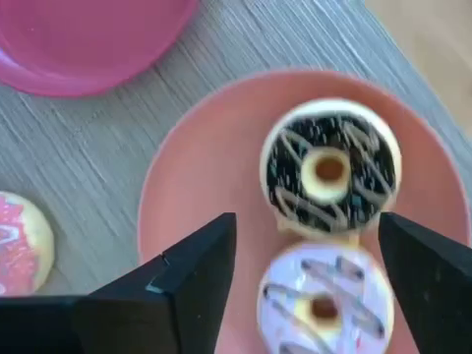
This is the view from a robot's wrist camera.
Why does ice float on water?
Ice floats because it is less dense than liquid water.
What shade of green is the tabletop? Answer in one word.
Grey
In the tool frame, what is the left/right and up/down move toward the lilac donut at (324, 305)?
Right by 1.2 cm, then down by 7.5 cm.
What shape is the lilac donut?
a round ring
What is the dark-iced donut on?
a pink plate
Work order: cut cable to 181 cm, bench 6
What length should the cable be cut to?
181 cm
